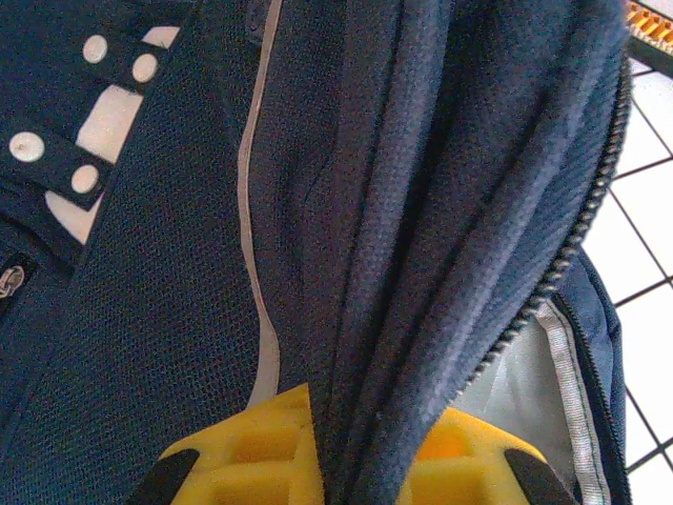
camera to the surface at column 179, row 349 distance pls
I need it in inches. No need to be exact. 6
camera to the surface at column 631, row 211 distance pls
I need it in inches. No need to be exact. 15
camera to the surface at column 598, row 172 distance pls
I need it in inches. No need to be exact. 2
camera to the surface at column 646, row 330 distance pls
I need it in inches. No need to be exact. 13
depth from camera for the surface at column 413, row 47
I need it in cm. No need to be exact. 6
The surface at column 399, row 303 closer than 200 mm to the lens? Yep.
